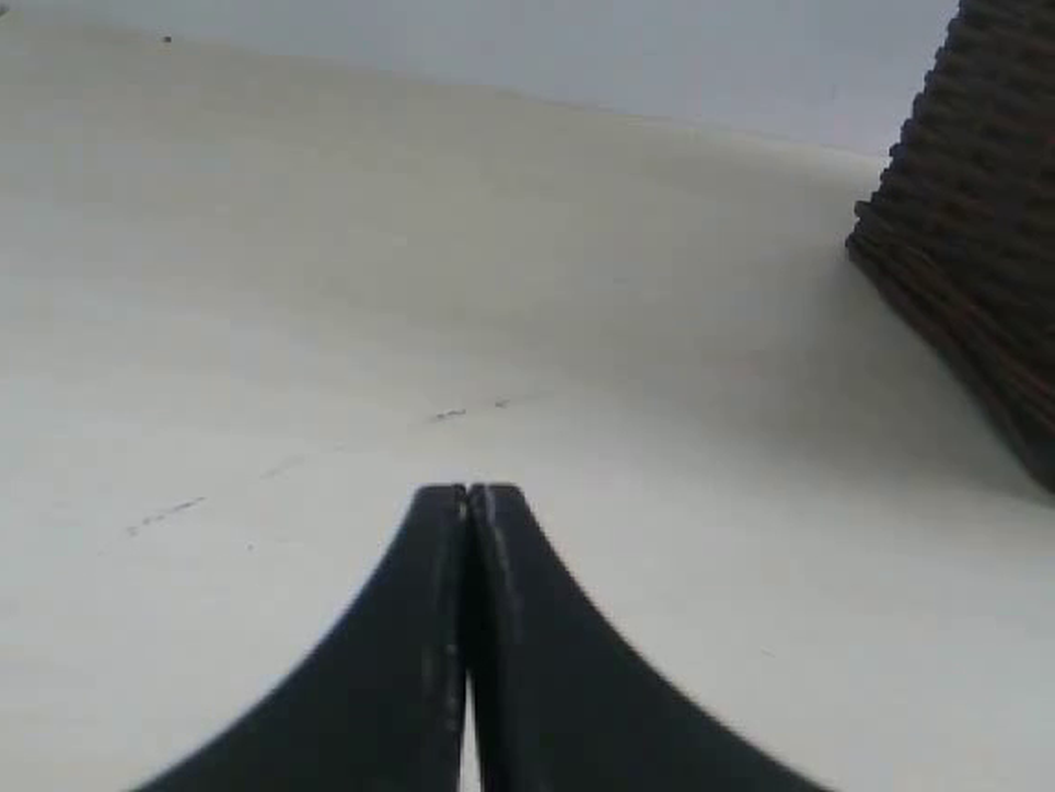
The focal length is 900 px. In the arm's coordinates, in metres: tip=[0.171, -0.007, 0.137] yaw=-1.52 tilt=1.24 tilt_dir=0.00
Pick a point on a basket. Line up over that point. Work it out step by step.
Basket: at (982, 260)
Where the gripper would land: below the picture
Error right in the picture ~ 0.287 m
Error up in the picture ~ 0.303 m
Picture right, in the arm's axes = (cos(yaw), sin(yaw)) = (cos(-1.52), sin(-1.52)) = (0.051, -0.999)
Picture up, in the arm's axes = (-sin(yaw), cos(yaw)) = (0.999, 0.051)
Move = error right * picture right + error up * picture up = 0.287 * (0.051, -0.999) + 0.303 * (0.999, 0.051) = (0.317, -0.271) m
Goal = tip + move = (0.171, -0.007) + (0.317, -0.271) = (0.488, -0.278) m
Length of the move = sqrt(0.317**2 + (-0.271)**2) = 0.417 m
Already lined up (within 0.02 m)? 0.417 >= 0.02, so no
